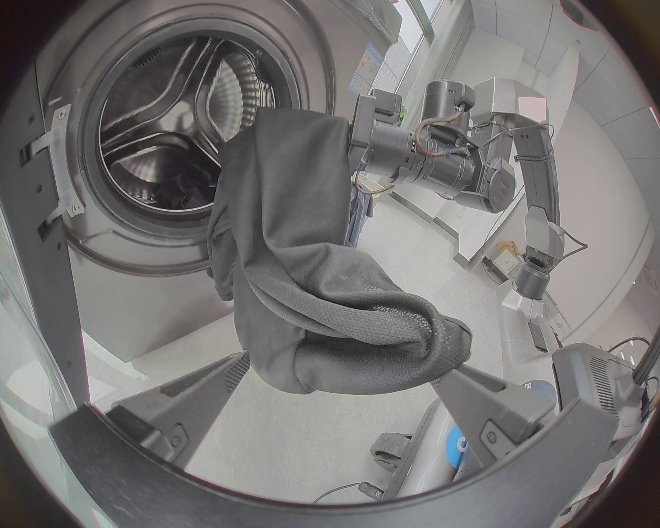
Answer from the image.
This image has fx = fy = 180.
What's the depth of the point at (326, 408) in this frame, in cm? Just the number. 39.1
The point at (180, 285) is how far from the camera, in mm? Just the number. 280
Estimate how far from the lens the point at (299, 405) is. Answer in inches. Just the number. 14.9
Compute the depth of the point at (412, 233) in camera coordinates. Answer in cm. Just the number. 161.7
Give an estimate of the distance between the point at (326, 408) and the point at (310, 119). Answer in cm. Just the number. 57.7
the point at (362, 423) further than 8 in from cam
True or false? True.
